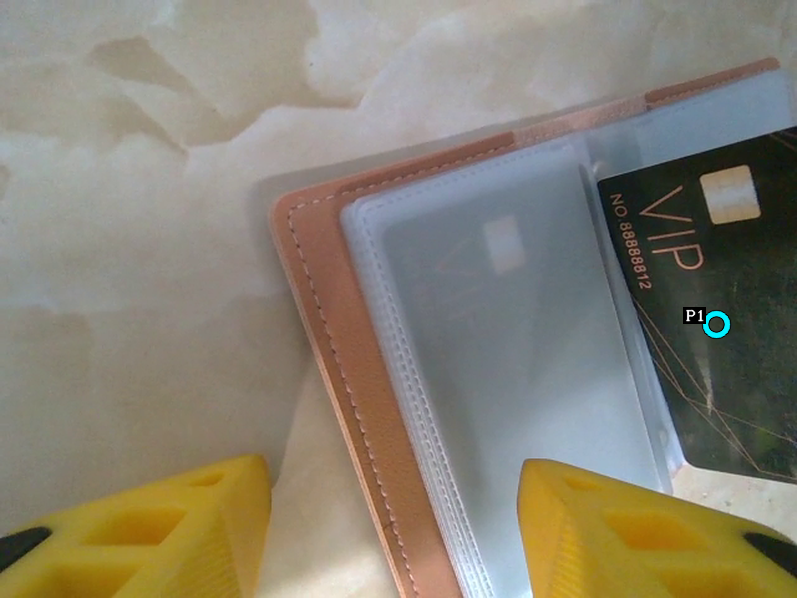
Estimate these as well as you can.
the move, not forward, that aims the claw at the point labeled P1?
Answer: right: 6.9 centimeters, up: 2.2 centimeters
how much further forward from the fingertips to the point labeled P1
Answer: 2.2 centimeters
